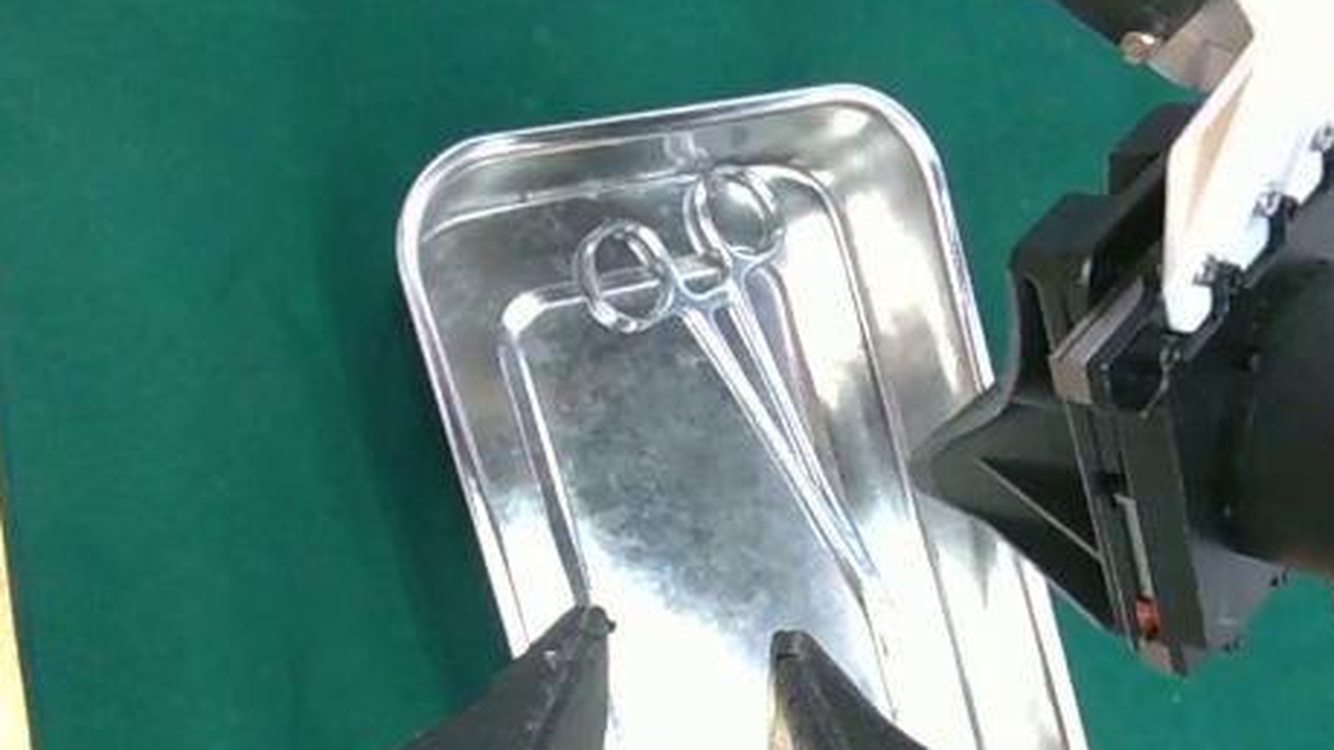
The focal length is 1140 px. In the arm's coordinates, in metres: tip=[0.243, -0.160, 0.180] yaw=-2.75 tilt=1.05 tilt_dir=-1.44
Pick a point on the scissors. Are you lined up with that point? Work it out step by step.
Scissors: at (701, 292)
Spot straight below the gripper: (424, 637)
Error right in the image ≈ 0.076 m
Error up in the image ≈ 0.105 m
Image right, in the arm's axes = (cos(yaw), sin(yaw)) = (cos(-2.75), sin(-2.75)) = (-0.924, -0.382)
Image up, in the arm's axes = (-sin(yaw), cos(yaw)) = (0.382, -0.924)
Move = error right * image right + error up * image up = 0.076 * (-0.924, -0.382) + 0.105 * (0.382, -0.924) = (-0.030, -0.126) m
Target = tip + move = (0.243, -0.160) + (-0.030, -0.126) = (0.213, -0.286) m
Distance to move = sqrt((-0.030)^2 + (-0.126)^2) = 0.130 m
Lined up (within 0.02 m)? 0.130 >= 0.02, so no
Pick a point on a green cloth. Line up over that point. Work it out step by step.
Green cloth: at (222, 15)
Spot straight below the gripper: (424, 637)
Error right in the image ≈ -0.062 m
Error up in the image ≈ 0.156 m
Image right, in the arm's axes = (cos(yaw), sin(yaw)) = (cos(-2.75), sin(-2.75)) = (-0.924, -0.382)
Image up, in the arm's axes = (-sin(yaw), cos(yaw)) = (0.382, -0.924)
Move = error right * image right + error up * image up = -0.062 * (-0.924, -0.382) + 0.156 * (0.382, -0.924) = (0.117, -0.120) m
Target = tip + move = (0.243, -0.160) + (0.117, -0.120) = (0.360, -0.280) m
Distance to move = sqrt(0.117^2 + (-0.120)^2) = 0.168 m
Lined up already (within 0.02 m)? 0.168 >= 0.02, so no
